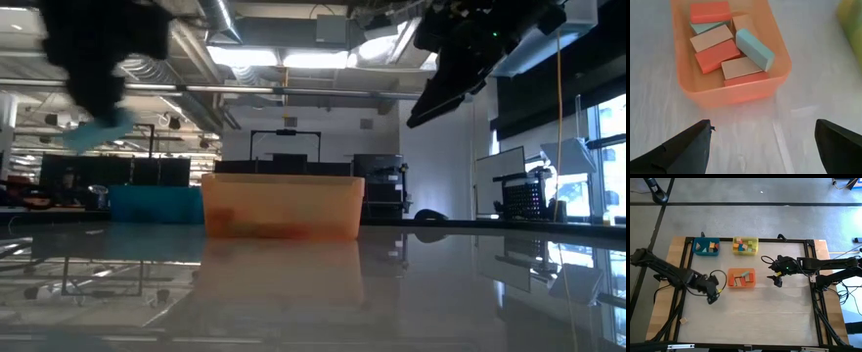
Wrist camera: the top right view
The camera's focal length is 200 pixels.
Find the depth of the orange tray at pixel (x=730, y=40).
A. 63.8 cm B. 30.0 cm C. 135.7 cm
B
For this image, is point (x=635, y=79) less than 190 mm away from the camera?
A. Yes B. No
B
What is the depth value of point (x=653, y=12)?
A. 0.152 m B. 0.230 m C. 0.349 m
C
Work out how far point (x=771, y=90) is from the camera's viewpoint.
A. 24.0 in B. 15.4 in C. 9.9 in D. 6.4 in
C
